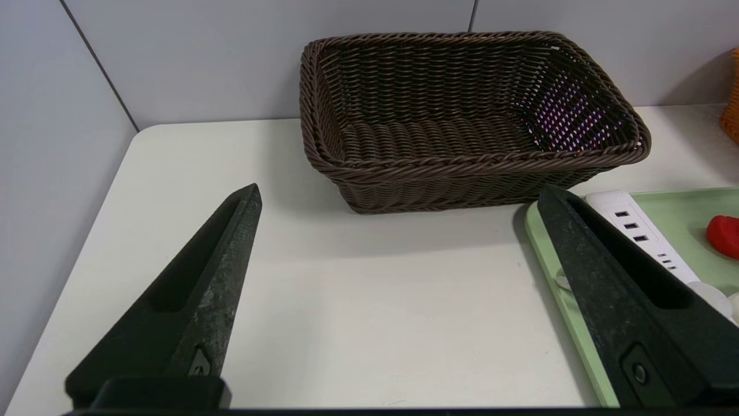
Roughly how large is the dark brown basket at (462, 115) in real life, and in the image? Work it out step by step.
Actual size ≈ 29.8 cm
Edge pixels: (301, 128), (632, 107)
Size in pixels = √((632 - 301)² + (128 - 107)²) = 332 px
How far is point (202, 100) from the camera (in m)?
0.450
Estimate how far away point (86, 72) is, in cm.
38.4
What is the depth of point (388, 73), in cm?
42.1
